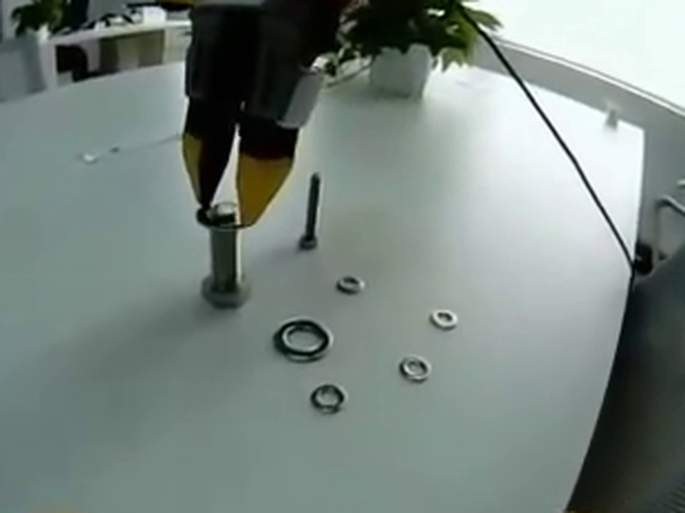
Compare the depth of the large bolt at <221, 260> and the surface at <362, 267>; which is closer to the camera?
large bolt at <221, 260>

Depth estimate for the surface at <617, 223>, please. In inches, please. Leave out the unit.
22.2

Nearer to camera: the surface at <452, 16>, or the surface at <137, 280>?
surface at <137, 280>

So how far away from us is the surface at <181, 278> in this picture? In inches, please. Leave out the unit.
12.6

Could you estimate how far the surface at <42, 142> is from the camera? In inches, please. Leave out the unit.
22.6

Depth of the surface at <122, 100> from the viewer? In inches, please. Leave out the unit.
31.1

